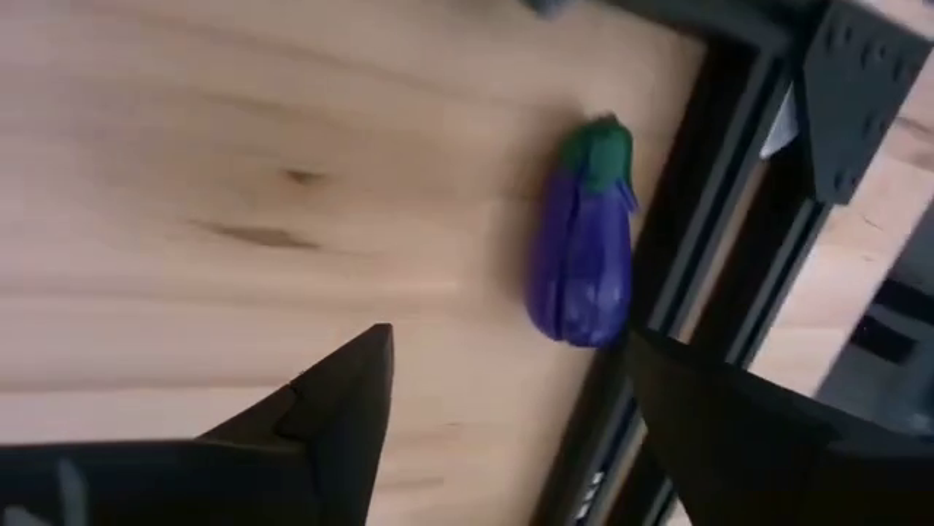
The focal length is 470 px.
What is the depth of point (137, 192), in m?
0.125
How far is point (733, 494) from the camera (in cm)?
7.4
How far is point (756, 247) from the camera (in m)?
0.208
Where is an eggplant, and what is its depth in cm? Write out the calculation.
Location: (578, 292)
Endpoints: (572, 343), (600, 117)
Size in the image = √((600 - 572)² + (343 - 117)²) = 228 px
Real size ≈ 7.5 cm
Depth = focal length · real size / size in the image = 470 · 7.5 / 228 = 15.5 cm
